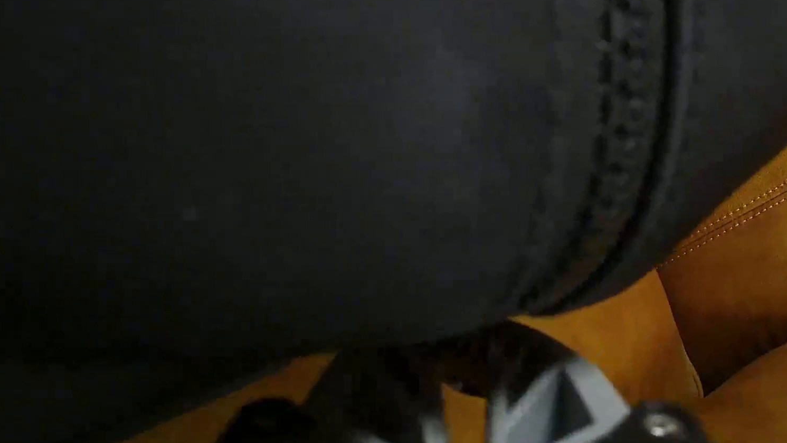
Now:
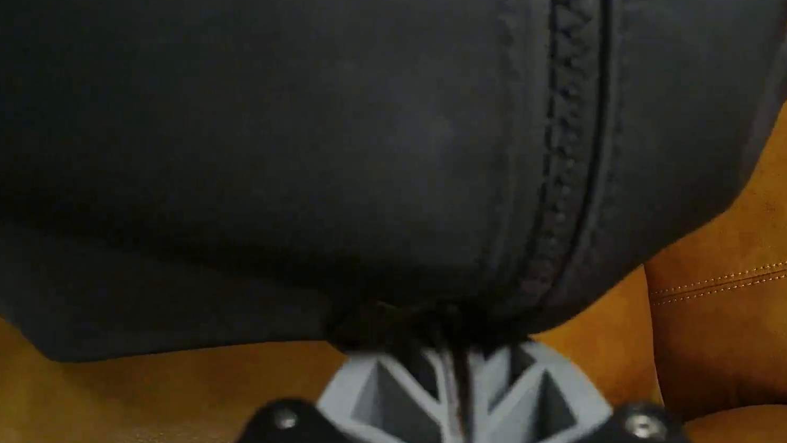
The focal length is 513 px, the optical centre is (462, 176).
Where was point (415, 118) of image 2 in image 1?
moved
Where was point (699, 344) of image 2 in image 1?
[714, 294]
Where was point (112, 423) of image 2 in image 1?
out of view
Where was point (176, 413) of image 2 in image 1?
out of view
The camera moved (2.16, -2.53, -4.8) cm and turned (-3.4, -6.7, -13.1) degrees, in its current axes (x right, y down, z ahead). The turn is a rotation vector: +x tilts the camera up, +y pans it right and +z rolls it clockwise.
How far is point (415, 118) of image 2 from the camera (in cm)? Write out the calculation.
Match in image 1: it moved, so can't triangulate
Depth by eye ≈ 7.0 cm
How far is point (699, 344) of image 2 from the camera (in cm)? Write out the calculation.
Match in image 1: (714, 294)
Lens distortion: too large to triangulate
Depth by eye ≈ 45.2 cm
